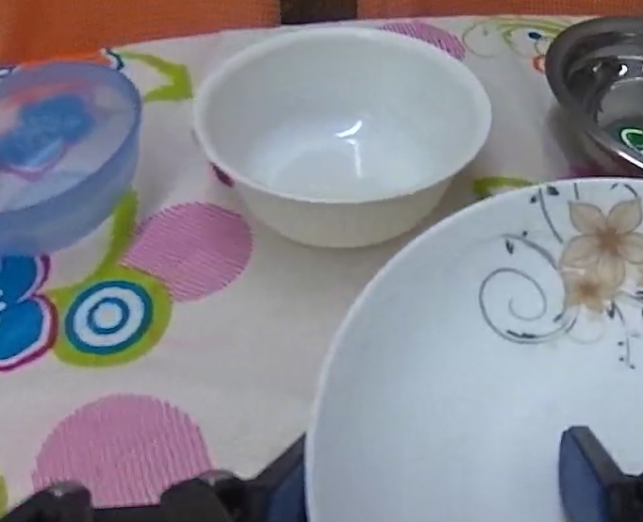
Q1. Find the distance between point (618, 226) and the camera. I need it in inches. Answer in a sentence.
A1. The distance between the lens and point (618, 226) is 7.3in.

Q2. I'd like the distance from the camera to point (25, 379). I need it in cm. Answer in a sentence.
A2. Along the camera's viewing axis, point (25, 379) is 24.7cm out.

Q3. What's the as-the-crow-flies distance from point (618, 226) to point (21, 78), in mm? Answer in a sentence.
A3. The straight-line distance between point (618, 226) and point (21, 78) is 267mm.

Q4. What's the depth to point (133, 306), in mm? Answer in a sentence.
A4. Point (133, 306) is at a depth of 269mm.

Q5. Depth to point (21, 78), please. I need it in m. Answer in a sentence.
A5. The range from the camera to point (21, 78) is 0.304m.

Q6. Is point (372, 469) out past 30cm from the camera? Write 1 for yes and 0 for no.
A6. 0

